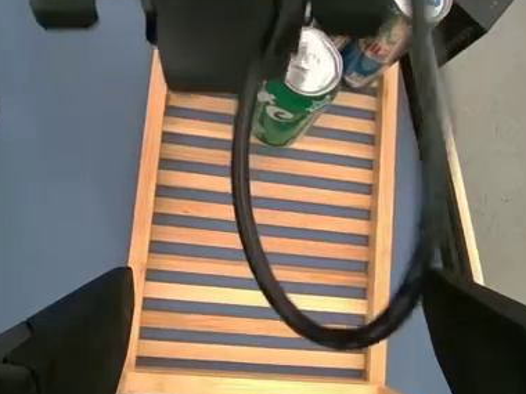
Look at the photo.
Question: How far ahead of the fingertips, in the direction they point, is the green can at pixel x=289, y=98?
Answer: 0.27 m

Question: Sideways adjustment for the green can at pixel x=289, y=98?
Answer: Right by 0.03 m

